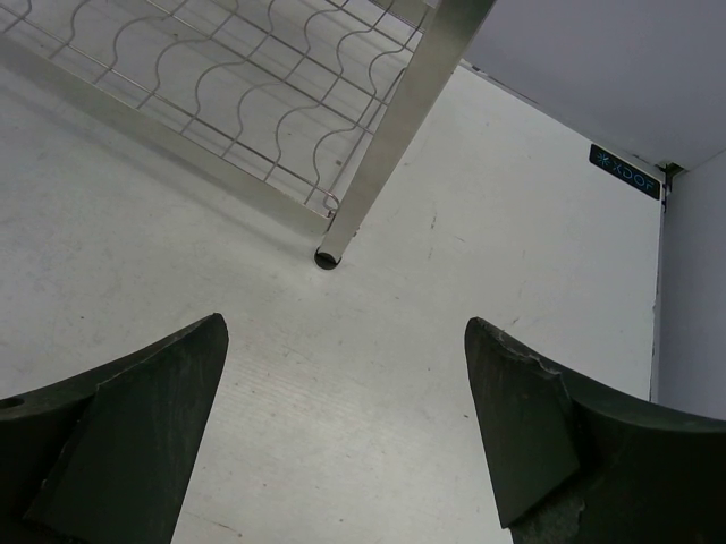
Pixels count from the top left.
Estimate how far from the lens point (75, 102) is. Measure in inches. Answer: 15.2 inches.
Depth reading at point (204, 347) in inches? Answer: 5.1 inches.
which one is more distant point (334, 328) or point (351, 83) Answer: Point (351, 83).
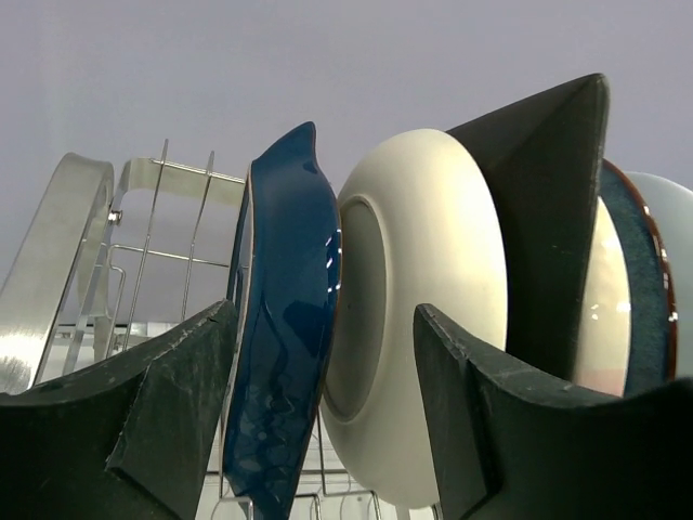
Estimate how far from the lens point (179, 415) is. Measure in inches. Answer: 3.9 inches.
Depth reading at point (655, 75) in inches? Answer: 17.0 inches.
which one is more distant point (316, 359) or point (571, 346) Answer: Point (316, 359).
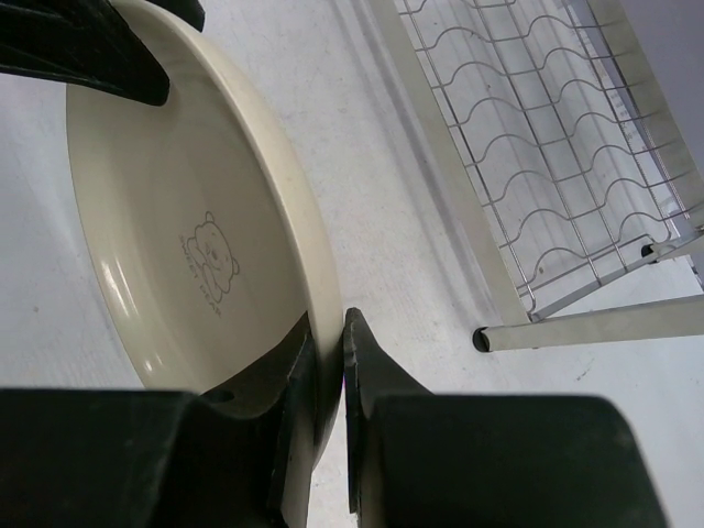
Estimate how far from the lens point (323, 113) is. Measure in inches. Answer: 15.5 inches.
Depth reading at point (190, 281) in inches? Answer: 8.2 inches.
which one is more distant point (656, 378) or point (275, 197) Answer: Point (656, 378).
